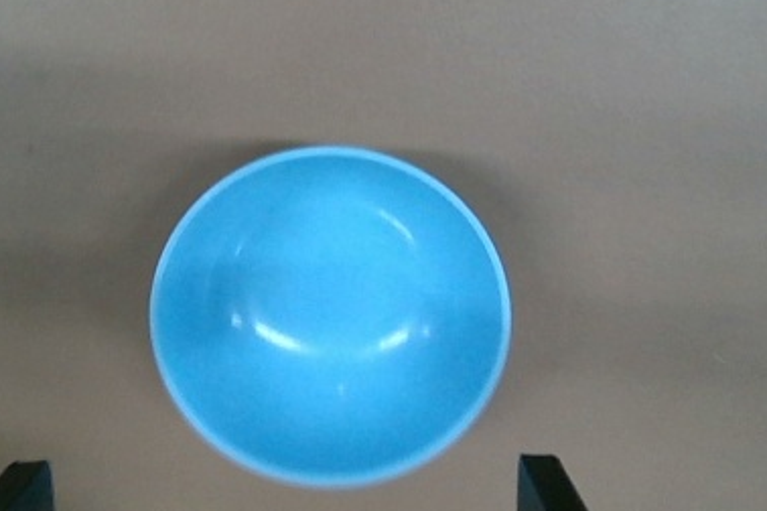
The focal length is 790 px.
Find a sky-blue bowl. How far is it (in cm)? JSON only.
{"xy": [335, 311], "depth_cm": 33.8}
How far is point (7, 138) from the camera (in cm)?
33.3
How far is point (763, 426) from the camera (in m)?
0.359
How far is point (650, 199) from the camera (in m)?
0.339
